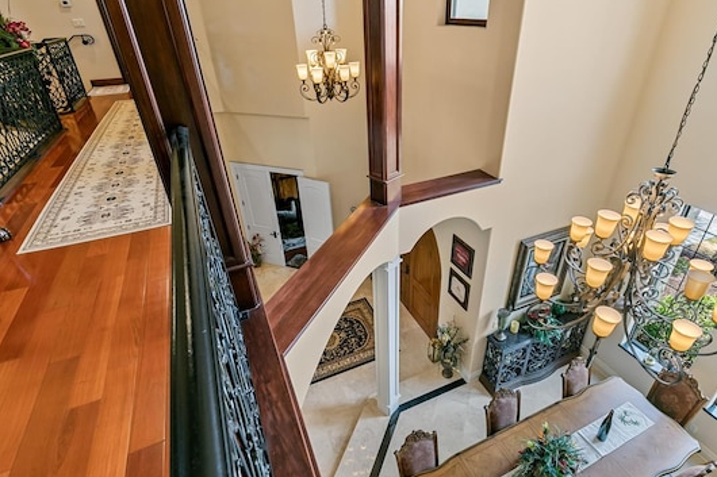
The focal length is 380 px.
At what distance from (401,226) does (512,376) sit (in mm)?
2898

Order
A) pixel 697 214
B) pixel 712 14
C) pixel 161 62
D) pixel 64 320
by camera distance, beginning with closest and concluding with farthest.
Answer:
pixel 161 62, pixel 64 320, pixel 712 14, pixel 697 214

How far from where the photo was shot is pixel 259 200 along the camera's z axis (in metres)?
6.85

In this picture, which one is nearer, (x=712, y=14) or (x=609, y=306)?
(x=609, y=306)

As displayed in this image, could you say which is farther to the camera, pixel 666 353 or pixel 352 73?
pixel 352 73

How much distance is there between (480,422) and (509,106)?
3717mm

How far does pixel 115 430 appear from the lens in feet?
4.81

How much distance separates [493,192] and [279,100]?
3374 millimetres

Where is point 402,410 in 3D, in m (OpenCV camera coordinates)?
(0.57, 2.19, 4.96)

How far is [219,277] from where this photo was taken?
1.44 m

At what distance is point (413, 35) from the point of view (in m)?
4.51

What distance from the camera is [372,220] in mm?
3288

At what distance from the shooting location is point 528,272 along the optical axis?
462cm

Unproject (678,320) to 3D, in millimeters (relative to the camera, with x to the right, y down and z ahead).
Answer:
(1873, 480, 2217)

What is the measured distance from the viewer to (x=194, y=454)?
1.66 feet

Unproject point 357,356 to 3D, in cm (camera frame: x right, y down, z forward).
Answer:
(0, 177, 584)

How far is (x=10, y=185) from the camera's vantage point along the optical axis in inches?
129

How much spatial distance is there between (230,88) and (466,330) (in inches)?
191

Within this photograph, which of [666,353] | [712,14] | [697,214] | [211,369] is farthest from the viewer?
[697,214]

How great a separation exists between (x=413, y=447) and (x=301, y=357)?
1.46 metres

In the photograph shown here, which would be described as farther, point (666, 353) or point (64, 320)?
point (666, 353)

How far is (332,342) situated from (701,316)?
452 centimetres

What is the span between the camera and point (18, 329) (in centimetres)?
192
